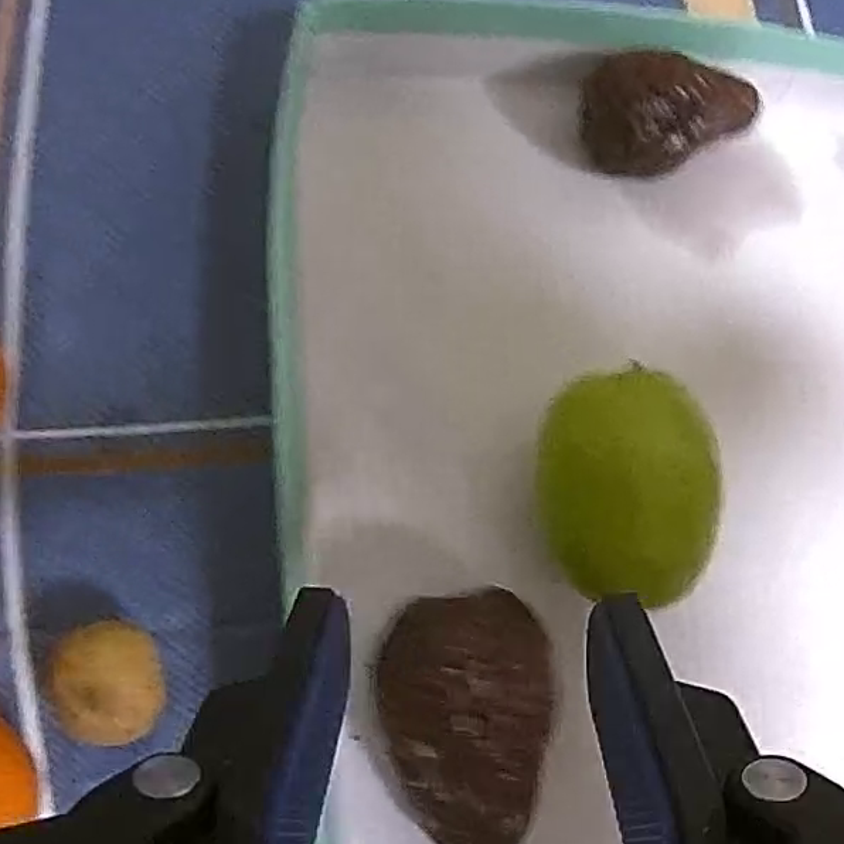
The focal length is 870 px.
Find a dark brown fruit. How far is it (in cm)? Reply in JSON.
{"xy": [463, 669], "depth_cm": 14.9}
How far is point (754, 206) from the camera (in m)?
0.226
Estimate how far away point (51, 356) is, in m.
0.181
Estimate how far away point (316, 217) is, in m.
0.200
